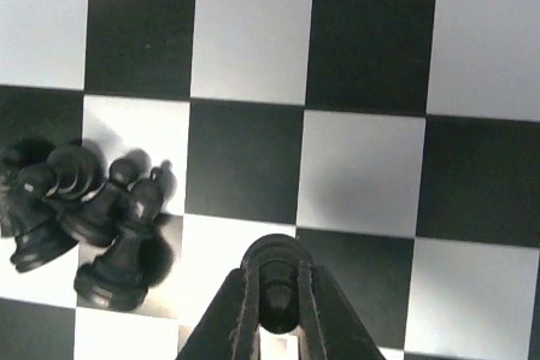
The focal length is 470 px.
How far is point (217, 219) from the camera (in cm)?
13.1
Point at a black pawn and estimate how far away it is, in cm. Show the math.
Position in the image: (91, 224)
Endpoints: (77, 239), (140, 173)
Size in pixels = sqrt((140 - 77)**2 + (239 - 173)**2) = 91 px
True size ~ 2.3 cm
Depth = focal length * true size / size in pixels = 470 * 2.3 / 91 = 11.9 cm
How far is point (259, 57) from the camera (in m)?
0.127
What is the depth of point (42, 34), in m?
0.135
